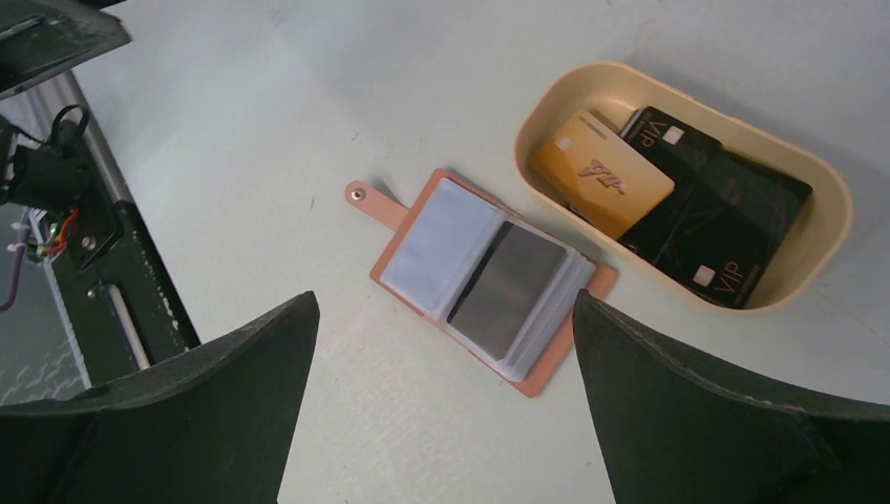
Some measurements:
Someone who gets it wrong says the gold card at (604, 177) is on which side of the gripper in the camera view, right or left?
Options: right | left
left
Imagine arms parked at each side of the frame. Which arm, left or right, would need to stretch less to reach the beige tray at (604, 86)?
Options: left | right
right
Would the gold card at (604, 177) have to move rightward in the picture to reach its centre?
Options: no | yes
no
